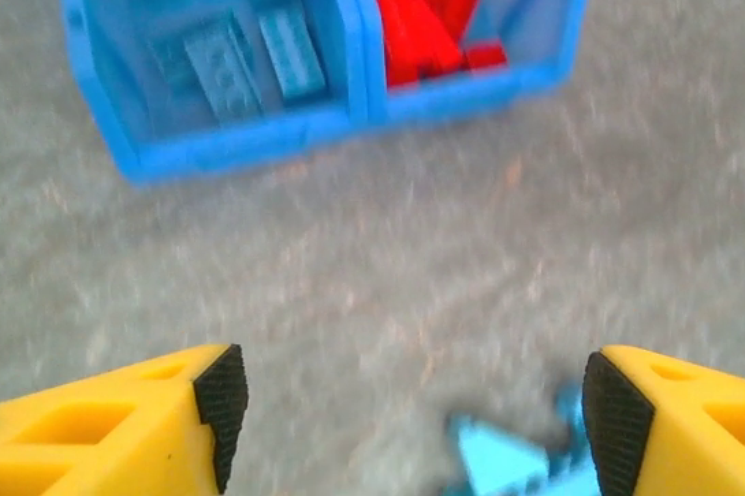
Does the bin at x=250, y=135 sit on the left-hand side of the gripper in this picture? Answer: Yes
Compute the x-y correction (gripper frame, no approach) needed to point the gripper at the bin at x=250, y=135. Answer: Left by 10.0 centimeters and down by 5.1 centimeters
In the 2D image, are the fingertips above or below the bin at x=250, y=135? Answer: Below
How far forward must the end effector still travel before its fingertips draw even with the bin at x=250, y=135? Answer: 23.3 centimeters
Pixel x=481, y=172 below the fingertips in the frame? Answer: No
